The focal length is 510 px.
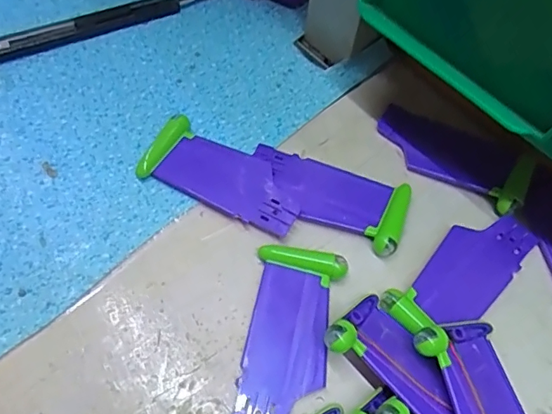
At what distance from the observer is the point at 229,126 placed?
302mm

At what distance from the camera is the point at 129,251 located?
26.0 cm

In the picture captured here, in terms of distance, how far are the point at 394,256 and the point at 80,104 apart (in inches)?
7.96

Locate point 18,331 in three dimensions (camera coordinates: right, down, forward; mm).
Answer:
(-119, 57, 236)

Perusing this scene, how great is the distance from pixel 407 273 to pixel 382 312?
0.029 meters

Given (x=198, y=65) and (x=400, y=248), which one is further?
(x=198, y=65)

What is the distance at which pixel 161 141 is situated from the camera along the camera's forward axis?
0.283 metres

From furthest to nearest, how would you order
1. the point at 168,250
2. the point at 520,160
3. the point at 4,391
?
1. the point at 520,160
2. the point at 168,250
3. the point at 4,391

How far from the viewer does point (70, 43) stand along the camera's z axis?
0.326m

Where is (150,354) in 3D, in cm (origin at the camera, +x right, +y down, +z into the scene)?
(-5.8, 6.8, 23.5)

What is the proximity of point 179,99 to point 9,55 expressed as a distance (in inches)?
4.38

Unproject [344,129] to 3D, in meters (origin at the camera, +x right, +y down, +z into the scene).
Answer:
(0.042, -0.047, 0.308)

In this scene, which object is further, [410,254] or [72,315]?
[410,254]

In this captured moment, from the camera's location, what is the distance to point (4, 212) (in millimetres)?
264

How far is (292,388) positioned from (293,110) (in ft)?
0.532

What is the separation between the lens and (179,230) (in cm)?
26.8

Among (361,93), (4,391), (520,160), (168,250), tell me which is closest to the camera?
(4,391)

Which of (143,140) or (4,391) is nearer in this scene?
(4,391)

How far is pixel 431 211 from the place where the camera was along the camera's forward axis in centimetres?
28.4

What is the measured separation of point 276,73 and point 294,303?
0.153 meters

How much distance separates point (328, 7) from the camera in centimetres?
32.1

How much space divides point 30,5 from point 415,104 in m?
0.262

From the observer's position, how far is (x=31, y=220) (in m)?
0.263
